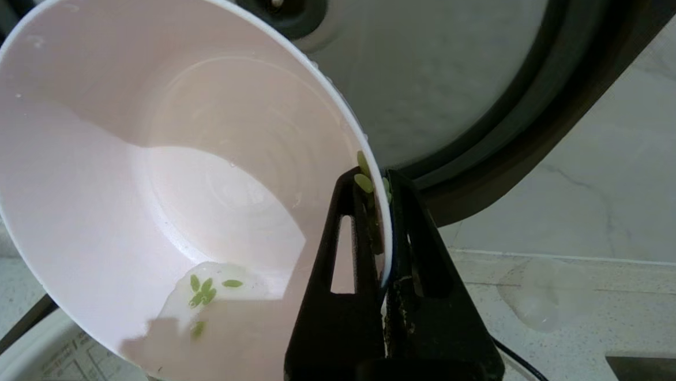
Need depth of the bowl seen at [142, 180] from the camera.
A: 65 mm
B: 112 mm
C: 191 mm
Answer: C: 191 mm
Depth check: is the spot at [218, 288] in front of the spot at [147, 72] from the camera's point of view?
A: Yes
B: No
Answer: B: No
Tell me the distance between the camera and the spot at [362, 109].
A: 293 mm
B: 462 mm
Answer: A: 293 mm
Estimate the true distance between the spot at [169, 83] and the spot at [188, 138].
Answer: 28 mm.
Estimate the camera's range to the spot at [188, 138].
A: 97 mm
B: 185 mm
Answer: B: 185 mm
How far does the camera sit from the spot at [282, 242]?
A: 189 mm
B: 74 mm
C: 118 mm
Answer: A: 189 mm
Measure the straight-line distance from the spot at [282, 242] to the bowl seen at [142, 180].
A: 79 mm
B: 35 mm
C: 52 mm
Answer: A: 79 mm
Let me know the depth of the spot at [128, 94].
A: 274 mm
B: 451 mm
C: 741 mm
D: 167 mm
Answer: D: 167 mm
